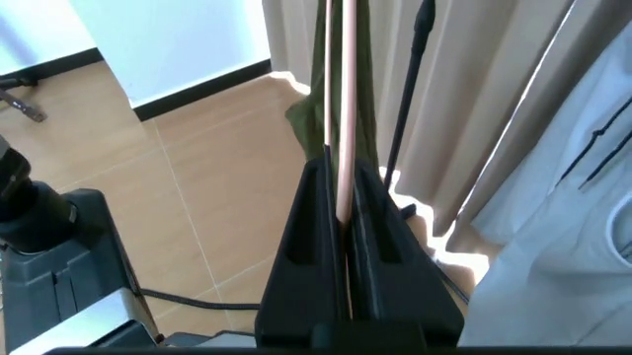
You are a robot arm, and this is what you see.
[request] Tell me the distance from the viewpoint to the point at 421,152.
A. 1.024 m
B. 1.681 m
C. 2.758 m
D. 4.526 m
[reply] A.
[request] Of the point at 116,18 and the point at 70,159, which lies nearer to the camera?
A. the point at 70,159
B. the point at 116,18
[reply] B.
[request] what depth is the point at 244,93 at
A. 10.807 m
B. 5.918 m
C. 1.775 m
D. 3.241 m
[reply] C.
